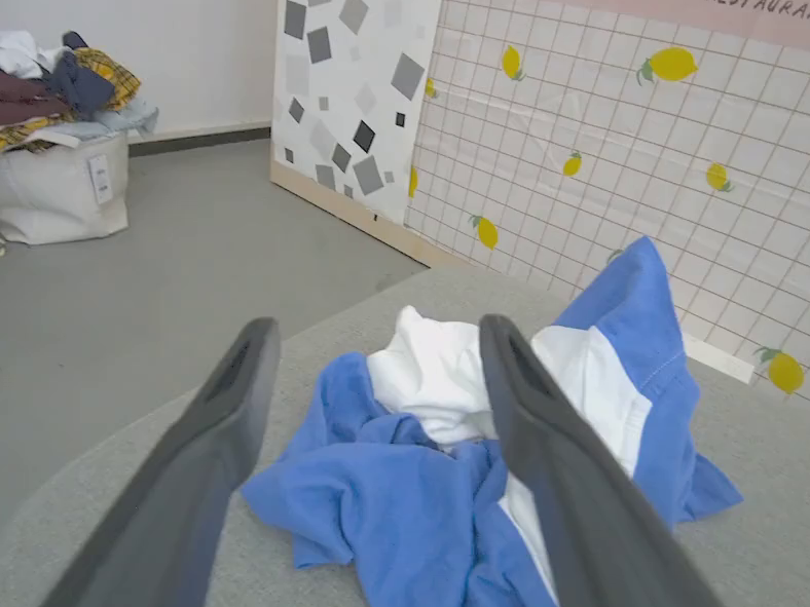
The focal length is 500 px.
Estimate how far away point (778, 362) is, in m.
0.828
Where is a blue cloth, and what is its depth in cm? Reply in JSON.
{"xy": [382, 504], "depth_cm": 25.7}
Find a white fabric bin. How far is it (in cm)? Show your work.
Pixel: (48, 194)
Edge pixels: (44, 149), (58, 242)
Apparent span = sqrt((58 - 44)**2 + (242 - 149)**2) = 94 px
True span ~ 21.8 cm
Depth = focal length * true span / apparent span = 500 * 21.8 / 94 = 116.0 cm
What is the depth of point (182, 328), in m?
0.994
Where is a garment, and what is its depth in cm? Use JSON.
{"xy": [12, 99], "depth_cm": 97.6}
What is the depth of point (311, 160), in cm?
145.0
